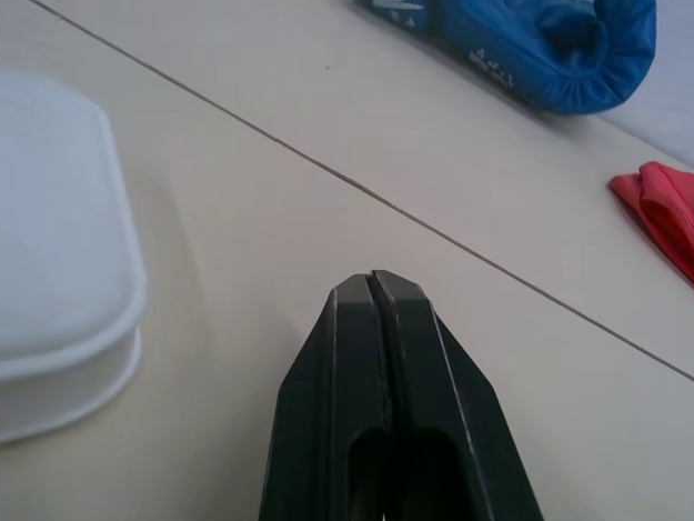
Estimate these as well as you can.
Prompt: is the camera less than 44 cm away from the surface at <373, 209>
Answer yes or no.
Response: yes

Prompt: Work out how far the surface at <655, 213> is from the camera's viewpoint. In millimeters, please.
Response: 314

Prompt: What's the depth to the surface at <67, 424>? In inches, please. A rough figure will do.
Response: 3

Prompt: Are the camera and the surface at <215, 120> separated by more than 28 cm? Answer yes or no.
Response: no

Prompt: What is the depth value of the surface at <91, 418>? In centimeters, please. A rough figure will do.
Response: 9

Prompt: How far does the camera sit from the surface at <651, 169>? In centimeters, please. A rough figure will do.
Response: 35

